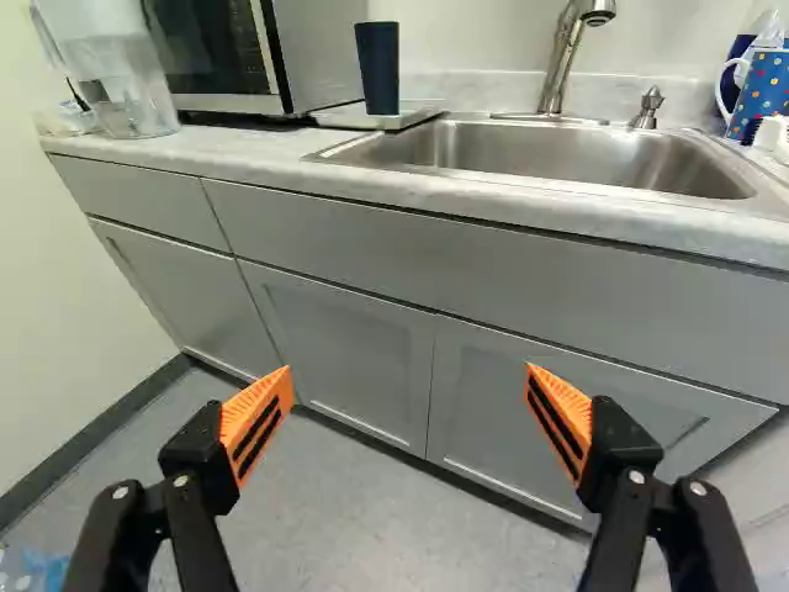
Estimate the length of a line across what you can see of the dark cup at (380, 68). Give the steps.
Real size ≈ 7.8 cm
Endpoints: (360, 68), (398, 68)
Size in the image = 398 - 360 = 38 px
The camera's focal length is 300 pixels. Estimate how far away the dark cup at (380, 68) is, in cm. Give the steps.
Depth = focal length · real size / size in the image = 300 · 7.8 / 38 = 61.6 cm
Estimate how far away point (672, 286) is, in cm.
31.7
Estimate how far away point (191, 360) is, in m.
1.257
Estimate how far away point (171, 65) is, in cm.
65.7
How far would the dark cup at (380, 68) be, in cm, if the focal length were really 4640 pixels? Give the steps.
Depth = focal length · real size / size in the image = 4640 · 7.8 / 38 = 952.4 cm
